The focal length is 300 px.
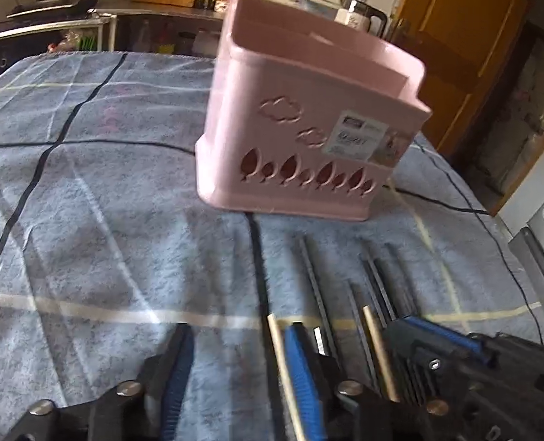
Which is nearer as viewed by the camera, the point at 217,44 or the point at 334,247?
the point at 334,247

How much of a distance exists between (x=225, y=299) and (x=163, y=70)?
1.202ft

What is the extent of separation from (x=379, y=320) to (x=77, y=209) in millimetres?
208

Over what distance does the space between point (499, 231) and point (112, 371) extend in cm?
48.2

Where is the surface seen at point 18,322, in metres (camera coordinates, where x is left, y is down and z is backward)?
(0.125, 0.047, -0.103)

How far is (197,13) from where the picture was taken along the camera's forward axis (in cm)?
96.0

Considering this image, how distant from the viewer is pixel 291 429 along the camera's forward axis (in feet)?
0.380

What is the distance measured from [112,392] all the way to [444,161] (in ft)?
1.863

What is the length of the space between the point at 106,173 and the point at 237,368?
0.163 m

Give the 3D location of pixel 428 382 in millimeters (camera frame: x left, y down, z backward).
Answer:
(-103, 99, -153)

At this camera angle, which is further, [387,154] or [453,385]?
[387,154]

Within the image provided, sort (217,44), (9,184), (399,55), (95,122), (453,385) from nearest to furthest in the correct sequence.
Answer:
(453,385), (9,184), (399,55), (95,122), (217,44)

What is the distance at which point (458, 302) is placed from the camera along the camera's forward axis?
0.701 feet

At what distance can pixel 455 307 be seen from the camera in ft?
0.685

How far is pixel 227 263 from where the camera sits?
17.3 centimetres

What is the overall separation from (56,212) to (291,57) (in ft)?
0.608

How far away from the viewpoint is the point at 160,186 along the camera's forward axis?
203 millimetres

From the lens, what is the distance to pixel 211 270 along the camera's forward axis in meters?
0.166

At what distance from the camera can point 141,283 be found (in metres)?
0.146

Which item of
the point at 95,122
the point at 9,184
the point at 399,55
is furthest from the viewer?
the point at 95,122

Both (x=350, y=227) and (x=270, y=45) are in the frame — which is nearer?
(x=270, y=45)

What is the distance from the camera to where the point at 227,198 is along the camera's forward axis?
0.208 m

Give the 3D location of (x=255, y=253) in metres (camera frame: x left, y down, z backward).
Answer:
(0.010, 0.021, -0.185)
